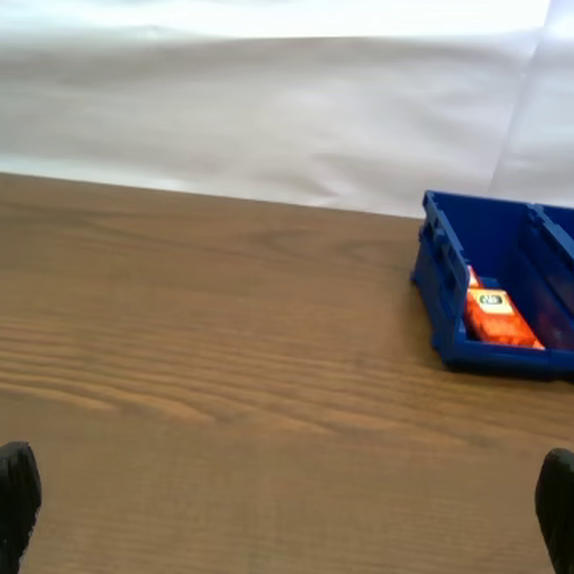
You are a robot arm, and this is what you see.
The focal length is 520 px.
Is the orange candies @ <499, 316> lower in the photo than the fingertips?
No.
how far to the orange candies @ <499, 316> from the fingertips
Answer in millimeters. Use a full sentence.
The distance from the fingertips to the orange candies @ <499, 316> is 335 millimeters.
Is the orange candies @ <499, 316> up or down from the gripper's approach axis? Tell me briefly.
Go down.
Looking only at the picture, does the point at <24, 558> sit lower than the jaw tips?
Yes.
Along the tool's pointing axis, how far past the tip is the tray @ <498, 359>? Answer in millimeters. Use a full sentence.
The remaining forward travel before the fingers are even with the tray @ <498, 359> is 242 millimeters.
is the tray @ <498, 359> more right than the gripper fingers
yes
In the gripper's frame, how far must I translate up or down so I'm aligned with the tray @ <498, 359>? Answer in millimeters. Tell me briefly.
It's 134 millimeters down in the gripper's frame.
